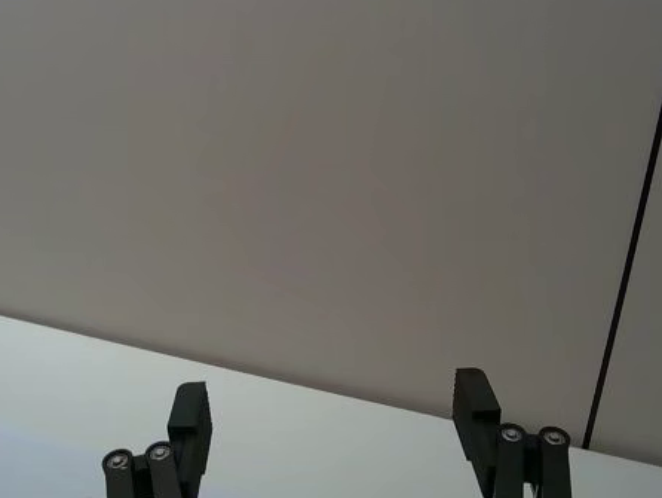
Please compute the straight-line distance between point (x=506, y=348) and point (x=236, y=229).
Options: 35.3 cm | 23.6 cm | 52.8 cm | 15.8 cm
23.6 cm

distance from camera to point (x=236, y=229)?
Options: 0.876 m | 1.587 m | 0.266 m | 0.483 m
0.483 m

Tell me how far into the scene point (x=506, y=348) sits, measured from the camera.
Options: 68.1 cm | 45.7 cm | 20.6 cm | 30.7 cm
45.7 cm

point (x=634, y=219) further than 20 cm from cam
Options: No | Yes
Yes

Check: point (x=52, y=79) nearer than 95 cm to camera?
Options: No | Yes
Yes

